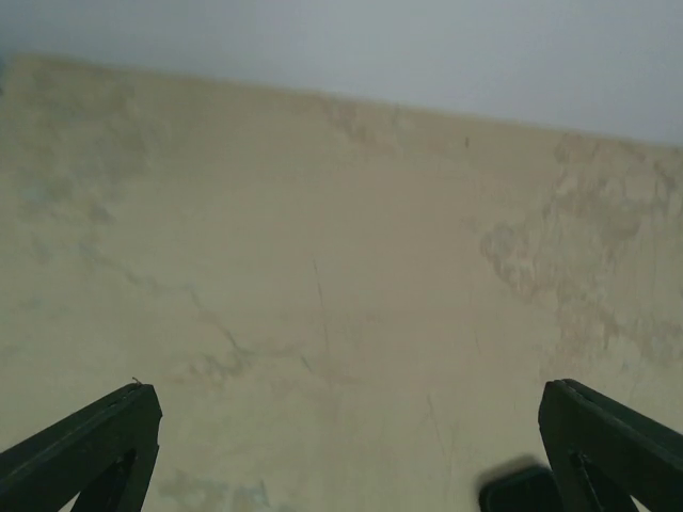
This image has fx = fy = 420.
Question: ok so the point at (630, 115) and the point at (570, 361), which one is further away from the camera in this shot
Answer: point at (630, 115)

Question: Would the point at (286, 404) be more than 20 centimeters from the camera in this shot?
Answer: Yes

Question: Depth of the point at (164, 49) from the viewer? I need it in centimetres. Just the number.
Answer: 38.1

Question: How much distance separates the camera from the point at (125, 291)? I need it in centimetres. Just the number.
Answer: 32.1

